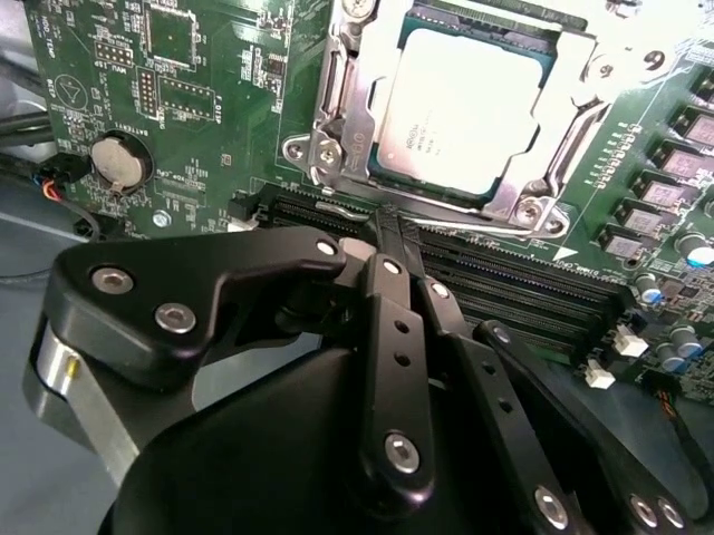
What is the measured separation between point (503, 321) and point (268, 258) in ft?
0.389

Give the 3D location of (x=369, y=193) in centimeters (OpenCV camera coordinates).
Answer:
(0.5, -2.6, 15.8)

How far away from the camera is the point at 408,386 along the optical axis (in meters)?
0.077

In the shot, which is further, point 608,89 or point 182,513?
point 608,89

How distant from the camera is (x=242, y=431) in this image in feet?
0.210

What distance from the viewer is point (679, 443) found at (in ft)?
0.556

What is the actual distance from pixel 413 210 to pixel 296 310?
6.9cm

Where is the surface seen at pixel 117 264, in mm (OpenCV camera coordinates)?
(-40, 0, 75)

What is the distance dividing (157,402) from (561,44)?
0.414 ft

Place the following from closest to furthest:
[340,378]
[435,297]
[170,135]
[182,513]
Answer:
[182,513]
[340,378]
[435,297]
[170,135]

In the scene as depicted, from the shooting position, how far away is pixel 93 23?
0.465 feet

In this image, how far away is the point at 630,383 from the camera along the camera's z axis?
0.628 feet

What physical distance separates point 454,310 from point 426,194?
4.9cm

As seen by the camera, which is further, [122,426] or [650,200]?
[650,200]

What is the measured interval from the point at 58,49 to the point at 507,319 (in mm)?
191

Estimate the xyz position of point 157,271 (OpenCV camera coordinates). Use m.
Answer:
(-0.035, 0.001, 0.078)

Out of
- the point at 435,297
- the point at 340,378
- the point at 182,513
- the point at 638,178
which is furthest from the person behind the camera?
the point at 638,178

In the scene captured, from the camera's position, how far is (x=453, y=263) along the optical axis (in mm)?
169

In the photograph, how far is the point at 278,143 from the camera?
0.507 feet

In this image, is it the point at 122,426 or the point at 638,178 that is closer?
the point at 122,426

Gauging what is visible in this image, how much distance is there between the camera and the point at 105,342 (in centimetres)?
6.6

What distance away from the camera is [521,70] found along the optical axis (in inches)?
4.73

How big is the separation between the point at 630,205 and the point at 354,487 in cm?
12.8
